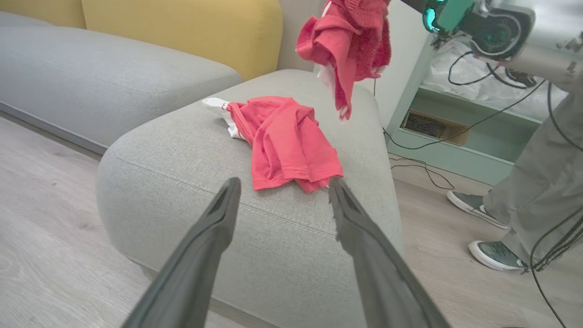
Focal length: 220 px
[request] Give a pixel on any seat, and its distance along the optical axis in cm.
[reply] (182, 150), 38.5 cm
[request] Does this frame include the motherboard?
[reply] Nope.
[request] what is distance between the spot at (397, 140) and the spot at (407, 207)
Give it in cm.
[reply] Roughly 53.9 cm.
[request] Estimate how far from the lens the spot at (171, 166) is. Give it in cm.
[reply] Roughly 36.0 cm.
